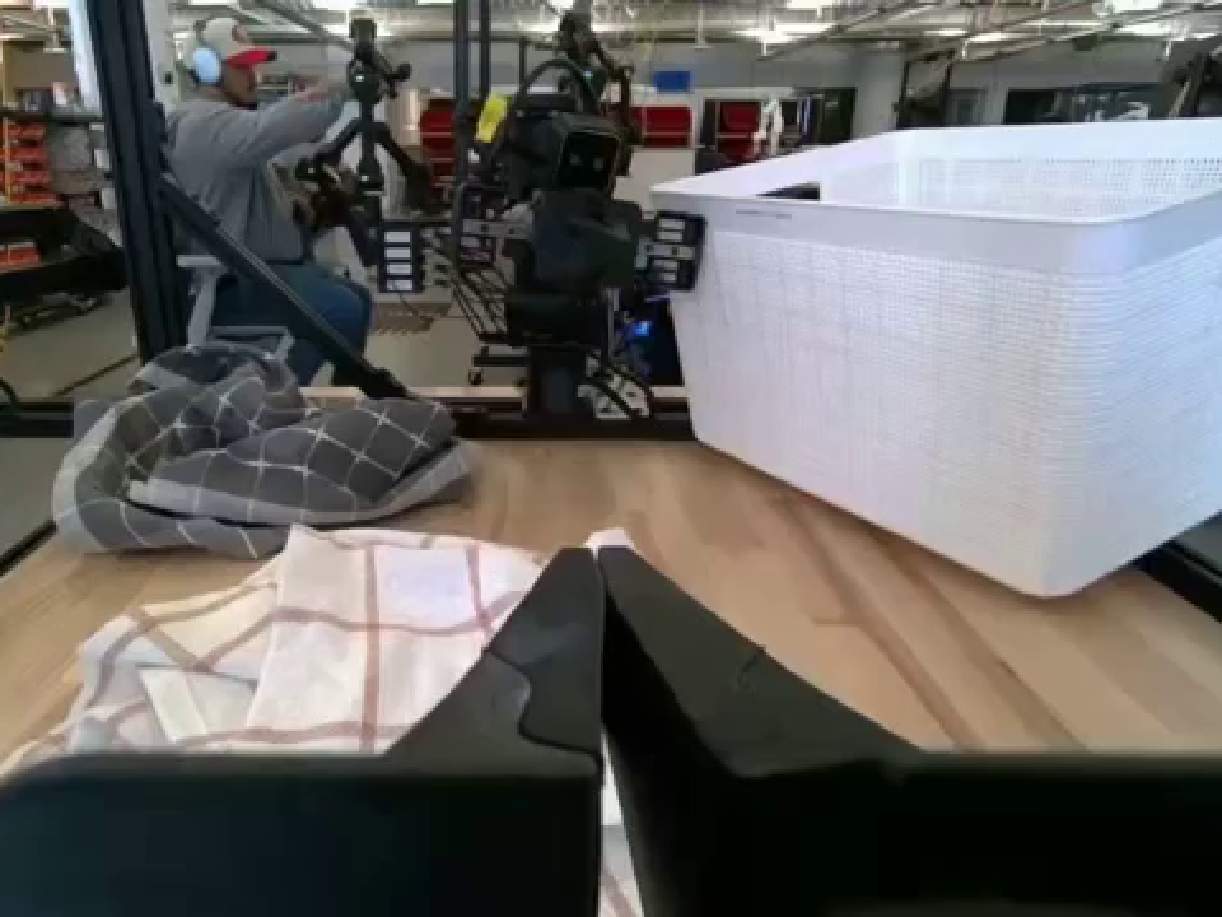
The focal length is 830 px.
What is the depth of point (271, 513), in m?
0.582
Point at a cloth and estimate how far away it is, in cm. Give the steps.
Position in the image: (210, 462)
Edge pixels: (78, 442), (467, 460)
Span in the image = √((467 − 78)² + (460 − 442)²) = 389 px
Real span ≈ 27.7 cm
Depth = focal length × real span / span in the image = 830 × 27.7 / 389 = 59.1 cm
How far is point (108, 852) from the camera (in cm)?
3.5
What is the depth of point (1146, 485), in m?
0.443
